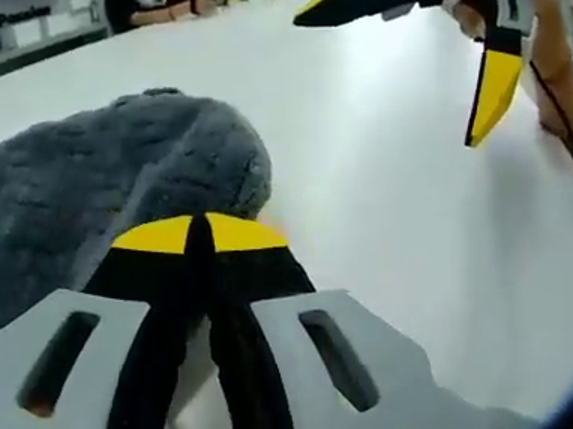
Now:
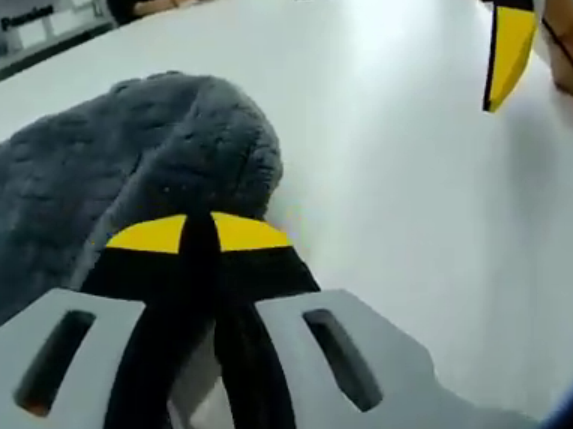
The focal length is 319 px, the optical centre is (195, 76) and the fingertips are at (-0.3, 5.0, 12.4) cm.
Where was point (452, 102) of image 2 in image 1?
[442, 133]
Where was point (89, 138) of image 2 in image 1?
[88, 150]
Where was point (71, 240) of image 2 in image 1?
[65, 248]
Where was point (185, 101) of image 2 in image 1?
[185, 121]
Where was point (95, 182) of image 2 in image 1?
[94, 193]
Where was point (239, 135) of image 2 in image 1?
[236, 153]
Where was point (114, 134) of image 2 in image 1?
[114, 148]
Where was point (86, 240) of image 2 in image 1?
[79, 249]
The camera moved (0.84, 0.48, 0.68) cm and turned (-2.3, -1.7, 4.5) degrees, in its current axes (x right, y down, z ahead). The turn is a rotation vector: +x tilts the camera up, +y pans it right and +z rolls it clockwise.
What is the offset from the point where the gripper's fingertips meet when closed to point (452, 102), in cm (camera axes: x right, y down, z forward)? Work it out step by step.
Same point in image 1: (442, 133)
Lens distortion: too large to triangulate
Depth by eye ≈ 22.7 cm
Right of the camera ≈ 24.1 cm
Down from the camera ≈ 2.5 cm
Offset = (right, down, depth) - fingertips = (24.1, 2.5, 22.7) - (-0.3, 5.0, 12.4) = (24.4, -2.5, 10.3) cm
If I closed now, would that point be between the fingertips? no
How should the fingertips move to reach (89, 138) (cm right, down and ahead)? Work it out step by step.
Same point in image 1: (88, 150)
Lens distortion: small
Corrected for the turn = (88, 150) rotated by (2.3, 1.7, -4.5) degrees = (105, 144)
Disparity in x = 105 - 89 = 16 px
Pixels from centre = 105 - 195 = -90 px
Depth = (focal length * move right - pixels from centre * move ahead) / disparity = (319 * 0.84 - (-90) * 0.68) / 16 = (267.96 - (-61.2)) / 16 = 329.16 / 16 = 20.6 cm
Right of the camera ≈ -7.2 cm
Down from the camera ≈ 4.2 cm
Offset = (right, down, depth) - fingertips = (-7.2, 4.2, 20.6) - (-0.3, 5.0, 12.4) = (-6.9, -0.8, 8.2) cm
If I closed now, would that point be between the fingertips? no
